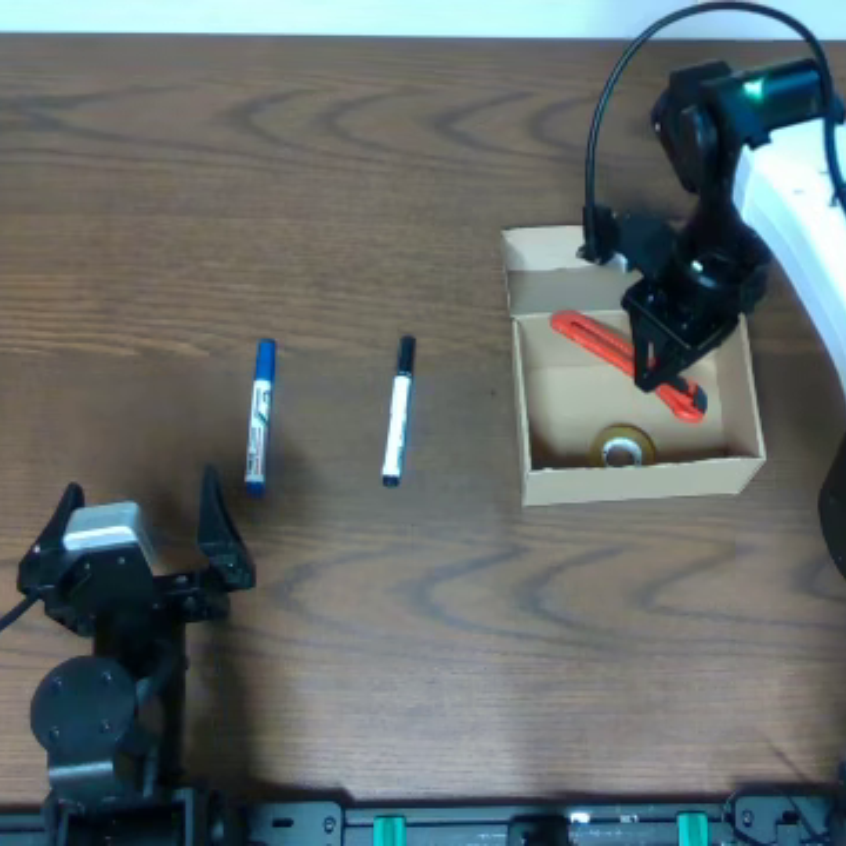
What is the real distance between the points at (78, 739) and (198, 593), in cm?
13.2
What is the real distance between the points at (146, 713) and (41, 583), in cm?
14.6
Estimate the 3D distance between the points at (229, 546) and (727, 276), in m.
0.374
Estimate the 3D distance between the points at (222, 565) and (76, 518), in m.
0.120
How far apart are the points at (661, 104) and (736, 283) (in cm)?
13.6
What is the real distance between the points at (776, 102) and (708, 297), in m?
0.157
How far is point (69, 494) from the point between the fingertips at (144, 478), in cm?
5.0
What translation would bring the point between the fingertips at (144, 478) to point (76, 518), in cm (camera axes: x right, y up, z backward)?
-4.5, -2.7, 0.7
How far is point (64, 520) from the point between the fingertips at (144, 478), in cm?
6.0
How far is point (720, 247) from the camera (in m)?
0.706
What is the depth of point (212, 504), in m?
0.717
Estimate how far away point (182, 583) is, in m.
0.681
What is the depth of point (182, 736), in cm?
66.8
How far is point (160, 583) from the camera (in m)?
0.687
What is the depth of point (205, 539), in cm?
69.4
